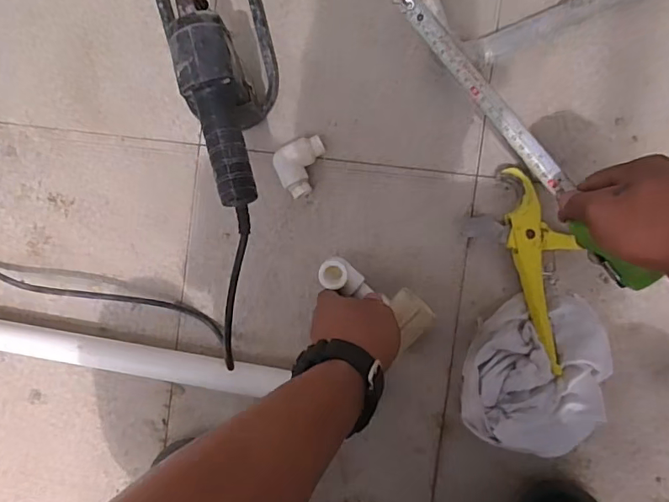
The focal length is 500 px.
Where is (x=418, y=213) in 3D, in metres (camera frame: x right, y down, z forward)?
(0.089, -0.040, 0.540)

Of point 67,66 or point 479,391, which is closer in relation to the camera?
point 479,391

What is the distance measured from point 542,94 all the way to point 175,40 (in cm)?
37.7

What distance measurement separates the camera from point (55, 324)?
1.852 feet

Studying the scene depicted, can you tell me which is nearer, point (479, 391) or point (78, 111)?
point (479, 391)

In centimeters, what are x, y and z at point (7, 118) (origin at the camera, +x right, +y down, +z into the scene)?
(-38.2, -15.5, 56.4)

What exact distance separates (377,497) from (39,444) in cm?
39.9

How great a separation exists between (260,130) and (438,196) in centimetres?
20.5

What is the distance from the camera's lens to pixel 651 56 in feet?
1.788

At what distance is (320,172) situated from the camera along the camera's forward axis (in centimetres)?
54.6

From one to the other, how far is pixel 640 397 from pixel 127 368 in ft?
1.812

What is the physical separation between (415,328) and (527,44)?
315 millimetres

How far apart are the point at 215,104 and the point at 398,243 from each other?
237 millimetres

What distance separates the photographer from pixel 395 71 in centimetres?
54.3

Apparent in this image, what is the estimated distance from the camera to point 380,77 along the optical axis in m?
0.545

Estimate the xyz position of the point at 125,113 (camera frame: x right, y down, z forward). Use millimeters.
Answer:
(-238, -157, 558)

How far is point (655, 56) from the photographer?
0.545m

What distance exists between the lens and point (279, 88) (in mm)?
547

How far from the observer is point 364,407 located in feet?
1.198

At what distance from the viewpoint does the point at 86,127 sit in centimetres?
56.1
